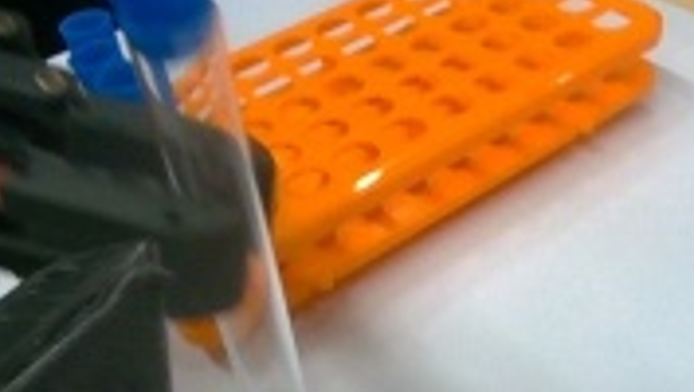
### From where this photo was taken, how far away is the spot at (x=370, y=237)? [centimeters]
33

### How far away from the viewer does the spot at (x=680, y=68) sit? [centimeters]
41

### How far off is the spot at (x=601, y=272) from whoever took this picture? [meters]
0.32

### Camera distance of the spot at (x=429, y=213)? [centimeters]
34

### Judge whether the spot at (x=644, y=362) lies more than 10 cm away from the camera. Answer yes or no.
yes

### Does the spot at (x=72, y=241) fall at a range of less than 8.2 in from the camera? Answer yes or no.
yes

